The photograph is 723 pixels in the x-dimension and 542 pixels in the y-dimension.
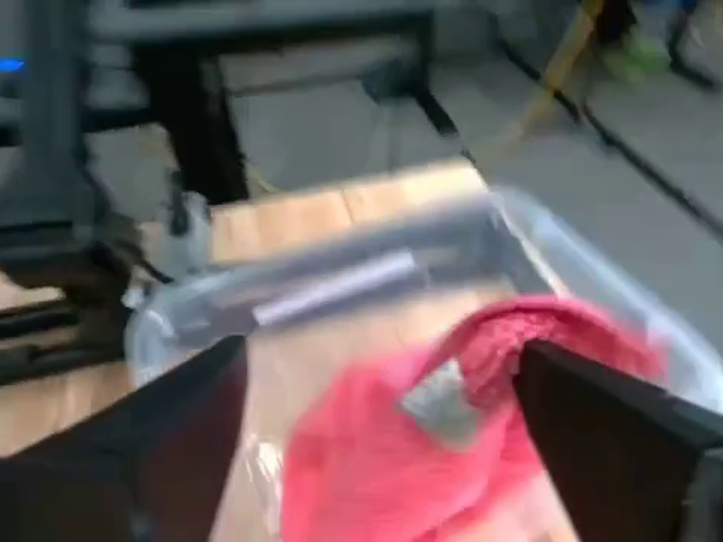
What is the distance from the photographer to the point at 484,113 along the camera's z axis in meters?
2.488

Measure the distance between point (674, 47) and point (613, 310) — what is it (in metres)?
3.166

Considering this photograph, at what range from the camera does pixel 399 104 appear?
8.512 feet

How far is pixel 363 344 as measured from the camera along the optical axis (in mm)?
435

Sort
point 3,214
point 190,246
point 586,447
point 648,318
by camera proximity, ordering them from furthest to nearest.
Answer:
point 190,246
point 3,214
point 648,318
point 586,447

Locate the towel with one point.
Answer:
[454,407]

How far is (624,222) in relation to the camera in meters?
1.853

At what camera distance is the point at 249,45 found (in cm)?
62.2

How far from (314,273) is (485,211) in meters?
0.119

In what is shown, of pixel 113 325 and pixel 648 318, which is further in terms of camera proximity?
pixel 113 325

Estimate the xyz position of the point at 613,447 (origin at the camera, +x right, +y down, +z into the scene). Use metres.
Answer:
(0.038, 0.027, 0.075)

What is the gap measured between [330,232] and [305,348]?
5.88 inches

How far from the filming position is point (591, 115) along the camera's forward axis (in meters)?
2.428

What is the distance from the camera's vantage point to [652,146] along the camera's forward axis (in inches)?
86.67

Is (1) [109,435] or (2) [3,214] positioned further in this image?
(2) [3,214]

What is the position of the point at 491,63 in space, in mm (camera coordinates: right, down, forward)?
(762, -1215, 2904)

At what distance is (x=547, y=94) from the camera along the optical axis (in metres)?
2.608

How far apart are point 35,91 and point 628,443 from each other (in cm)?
40.8
